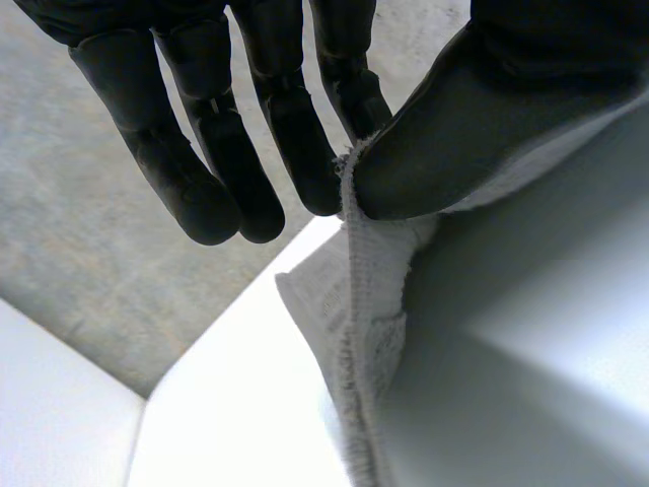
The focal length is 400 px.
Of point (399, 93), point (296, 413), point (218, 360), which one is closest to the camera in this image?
point (296, 413)

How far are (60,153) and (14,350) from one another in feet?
0.810

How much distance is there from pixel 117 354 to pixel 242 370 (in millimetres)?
260

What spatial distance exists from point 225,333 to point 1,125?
0.379m

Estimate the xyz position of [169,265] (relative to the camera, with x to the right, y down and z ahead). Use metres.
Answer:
(-0.222, 0.026, 0.568)

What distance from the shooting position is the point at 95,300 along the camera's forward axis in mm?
544

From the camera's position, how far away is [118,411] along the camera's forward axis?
49.9cm

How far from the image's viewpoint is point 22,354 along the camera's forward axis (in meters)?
0.462

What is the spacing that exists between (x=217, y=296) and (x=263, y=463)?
1.096 feet

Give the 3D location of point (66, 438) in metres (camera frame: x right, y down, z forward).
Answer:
(-0.271, 0.201, 0.413)

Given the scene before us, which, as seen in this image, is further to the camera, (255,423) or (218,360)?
(218,360)

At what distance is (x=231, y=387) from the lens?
40.5 cm

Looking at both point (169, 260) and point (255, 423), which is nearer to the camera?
point (255, 423)

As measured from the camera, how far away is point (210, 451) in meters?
0.347

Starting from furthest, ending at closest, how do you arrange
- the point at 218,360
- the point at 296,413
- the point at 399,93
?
1. the point at 399,93
2. the point at 218,360
3. the point at 296,413

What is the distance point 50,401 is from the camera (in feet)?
1.430

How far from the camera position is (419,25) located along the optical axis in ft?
2.095

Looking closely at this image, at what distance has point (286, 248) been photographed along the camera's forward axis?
0.600 m

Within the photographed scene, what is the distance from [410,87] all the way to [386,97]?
1.84 inches

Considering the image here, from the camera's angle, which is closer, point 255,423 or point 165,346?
point 255,423

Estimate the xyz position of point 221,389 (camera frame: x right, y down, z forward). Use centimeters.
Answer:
(-11.0, 15.0, 41.9)

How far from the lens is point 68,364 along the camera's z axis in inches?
19.77

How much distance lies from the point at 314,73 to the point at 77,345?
0.516 meters
